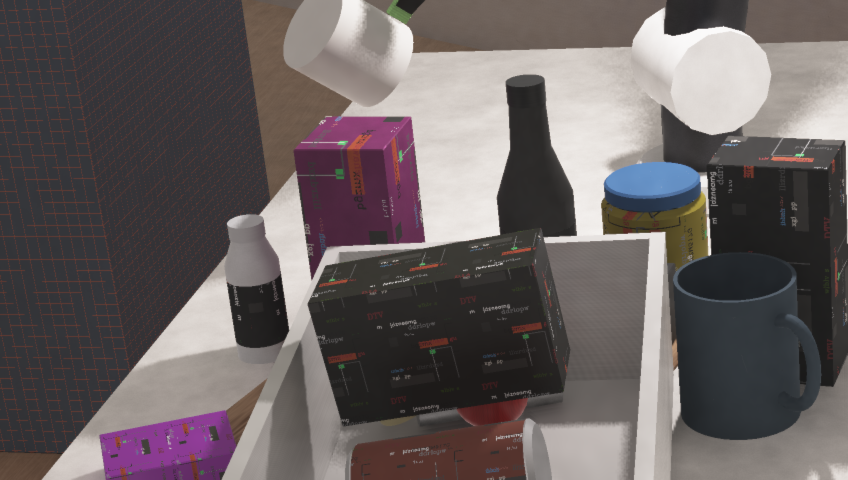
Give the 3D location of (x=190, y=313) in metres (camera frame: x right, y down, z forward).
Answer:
(-0.207, 0.065, 1.690)

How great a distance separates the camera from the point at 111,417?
151.7 centimetres

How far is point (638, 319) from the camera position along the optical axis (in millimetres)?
1453

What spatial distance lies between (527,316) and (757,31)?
321.0 centimetres

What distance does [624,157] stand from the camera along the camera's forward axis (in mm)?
1938

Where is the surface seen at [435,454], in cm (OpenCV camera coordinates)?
(0.7, 13.4, 119.4)

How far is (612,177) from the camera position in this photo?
1580mm

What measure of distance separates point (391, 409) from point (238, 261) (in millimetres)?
302

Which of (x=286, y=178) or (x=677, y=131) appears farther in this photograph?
(x=286, y=178)

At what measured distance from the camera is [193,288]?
3361mm

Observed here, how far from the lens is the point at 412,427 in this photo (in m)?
1.44

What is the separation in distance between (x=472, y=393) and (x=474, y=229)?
533 millimetres

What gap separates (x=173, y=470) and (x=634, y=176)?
1.519 feet

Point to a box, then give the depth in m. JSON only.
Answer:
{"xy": [441, 328], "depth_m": 1.265}

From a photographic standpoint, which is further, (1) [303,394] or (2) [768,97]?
(2) [768,97]

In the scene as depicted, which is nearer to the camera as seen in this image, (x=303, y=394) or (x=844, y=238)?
(x=303, y=394)

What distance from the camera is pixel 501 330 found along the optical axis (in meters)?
1.26

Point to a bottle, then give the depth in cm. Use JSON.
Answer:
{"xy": [255, 291], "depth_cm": 155.4}

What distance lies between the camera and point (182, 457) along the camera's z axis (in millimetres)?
1382
